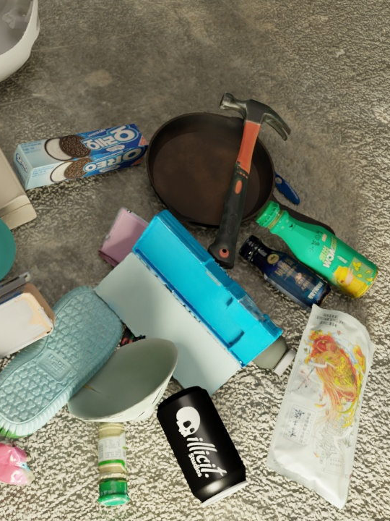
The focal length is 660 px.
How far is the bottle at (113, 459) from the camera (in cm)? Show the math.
Edge pixels: (112, 423), (113, 506)
True size: about 11.3 cm
Apparent size = sqrt((113 - 112)^2 + (506 - 423)^2) = 83 px
Distance from the camera = focal length * true size / apparent size = 660 * 11.3 / 83 = 89.9 cm
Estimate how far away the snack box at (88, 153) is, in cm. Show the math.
Edge pixels: (14, 168), (145, 139)
True size: about 22.3 cm
Apparent size = sqrt((145 - 14)^2 + (168 - 139)^2) = 134 px
Distance from the camera = focal length * true size / apparent size = 660 * 22.3 / 134 = 109.8 cm
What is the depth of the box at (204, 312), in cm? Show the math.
Edge pixels: (145, 229), (281, 374)
True size: about 29.3 cm
Apparent size = sqrt((281 - 145)^2 + (374 - 229)^2) = 199 px
Distance from the camera = focal length * true size / apparent size = 660 * 29.3 / 199 = 97.2 cm
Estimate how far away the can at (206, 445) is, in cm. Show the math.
Edge pixels: (175, 393), (226, 495)
True size: about 15.8 cm
Apparent size = sqrt((226 - 175)^2 + (495 - 393)^2) = 114 px
Distance from the camera = focal length * true size / apparent size = 660 * 15.8 / 114 = 91.5 cm
